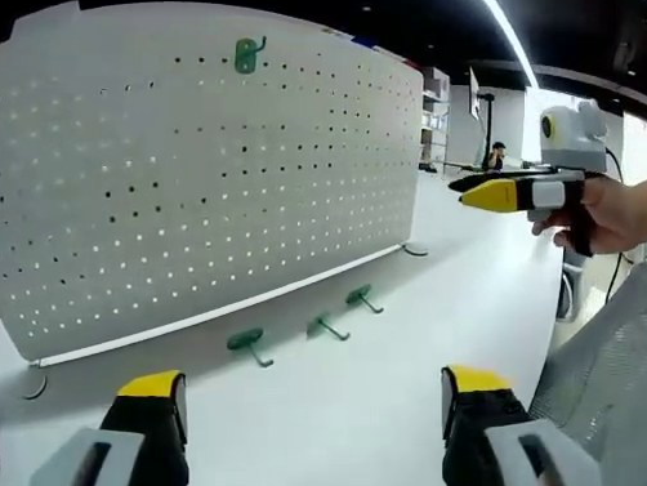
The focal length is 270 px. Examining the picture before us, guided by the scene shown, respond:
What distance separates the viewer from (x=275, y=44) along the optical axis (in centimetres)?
25.7

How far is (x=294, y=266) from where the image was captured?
0.392 meters

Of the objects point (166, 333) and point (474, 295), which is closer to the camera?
point (166, 333)

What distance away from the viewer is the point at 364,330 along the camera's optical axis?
32.3cm

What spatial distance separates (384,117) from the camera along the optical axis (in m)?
0.415

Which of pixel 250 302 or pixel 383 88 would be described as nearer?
pixel 250 302

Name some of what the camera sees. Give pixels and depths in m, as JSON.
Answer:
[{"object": "white pegboard", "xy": [192, 177], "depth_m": 0.258}]

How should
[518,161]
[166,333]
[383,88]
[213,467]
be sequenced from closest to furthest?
[213,467] < [166,333] < [383,88] < [518,161]

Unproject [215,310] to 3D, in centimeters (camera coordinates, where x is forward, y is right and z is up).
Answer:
(32.7, -13.9, -8.7)

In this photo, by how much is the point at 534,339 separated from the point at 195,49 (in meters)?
0.551

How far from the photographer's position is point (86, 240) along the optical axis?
19.7cm

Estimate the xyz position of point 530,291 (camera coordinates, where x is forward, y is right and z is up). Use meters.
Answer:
(0.401, 0.393, -0.090)

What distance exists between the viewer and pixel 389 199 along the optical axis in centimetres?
49.2

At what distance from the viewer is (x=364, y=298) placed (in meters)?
0.379

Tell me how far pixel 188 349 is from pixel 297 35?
40.1 centimetres

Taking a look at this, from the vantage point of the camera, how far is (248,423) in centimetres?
19.3

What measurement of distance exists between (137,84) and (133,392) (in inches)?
10.25

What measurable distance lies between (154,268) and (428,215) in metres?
0.767
